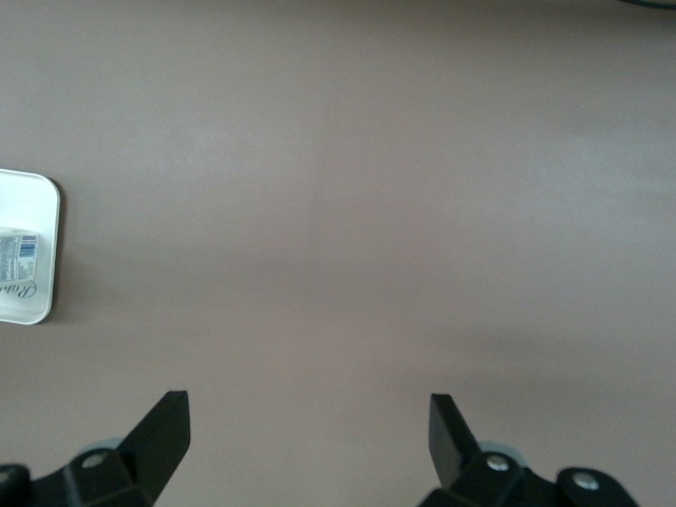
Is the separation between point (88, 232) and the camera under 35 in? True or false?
true

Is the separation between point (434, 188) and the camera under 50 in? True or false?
true

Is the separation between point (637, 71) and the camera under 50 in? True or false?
true

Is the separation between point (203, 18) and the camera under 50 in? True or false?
true

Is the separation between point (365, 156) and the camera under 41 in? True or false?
true

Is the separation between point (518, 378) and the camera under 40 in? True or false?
true

